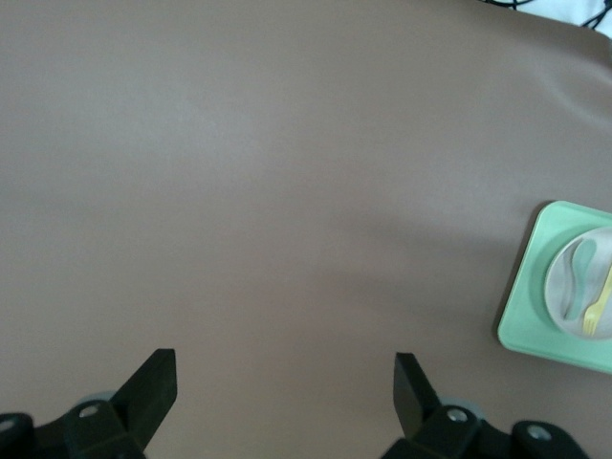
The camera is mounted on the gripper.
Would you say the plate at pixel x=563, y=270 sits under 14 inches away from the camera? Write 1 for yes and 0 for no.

0

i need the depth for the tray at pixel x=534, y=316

It's roughly 638 millimetres from the lens.

